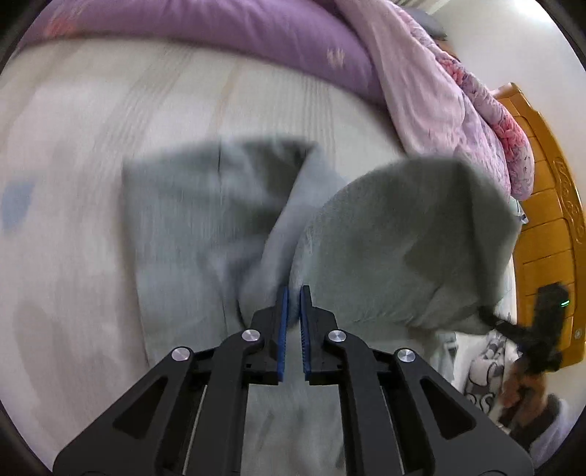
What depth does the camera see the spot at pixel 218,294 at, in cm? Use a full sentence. Measured from the camera, the spot at pixel 218,294 is 14 centimeters away.
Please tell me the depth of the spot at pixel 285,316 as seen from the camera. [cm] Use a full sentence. In this image, the depth of the spot at pixel 285,316 is roughly 9 centimeters.
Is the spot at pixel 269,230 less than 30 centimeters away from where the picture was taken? yes
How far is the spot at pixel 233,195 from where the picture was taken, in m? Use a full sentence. Looking through the camera, the spot at pixel 233,195 is about 0.16 meters away.
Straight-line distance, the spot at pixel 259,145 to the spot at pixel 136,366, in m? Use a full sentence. Measured point to point, the spot at pixel 259,145 and the spot at pixel 136,366 are 0.20 meters apart.
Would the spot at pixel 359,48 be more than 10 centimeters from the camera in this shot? yes
